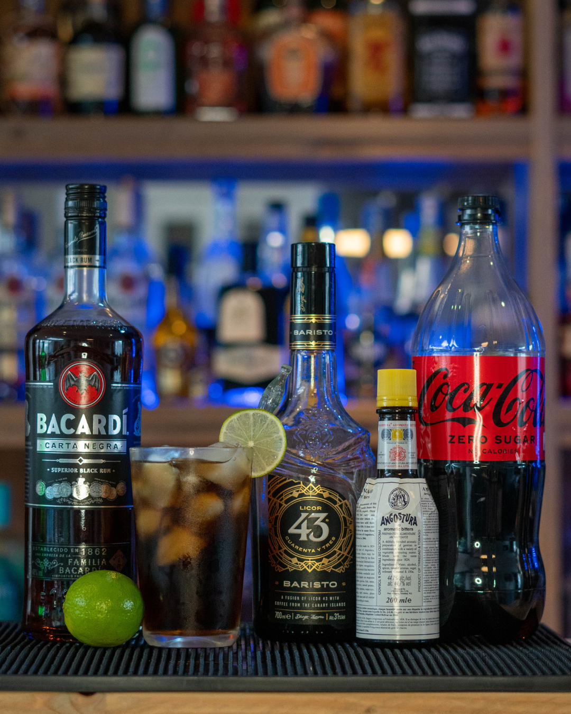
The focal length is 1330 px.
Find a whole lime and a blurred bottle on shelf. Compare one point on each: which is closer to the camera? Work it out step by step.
Whole lime: pixel (103, 608), depth ≈ 87.4 cm
Blurred bottle on shelf: pixel (132, 276), depth ≈ 177.5 cm
Comparison: 87.4 < 177.5
Answer: whole lime
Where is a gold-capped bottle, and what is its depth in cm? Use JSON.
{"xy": [397, 528], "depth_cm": 87.9}
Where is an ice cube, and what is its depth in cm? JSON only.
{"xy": [226, 473], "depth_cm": 89.4}
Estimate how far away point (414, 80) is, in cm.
170.2
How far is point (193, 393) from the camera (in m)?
1.703
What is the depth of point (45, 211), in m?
1.943
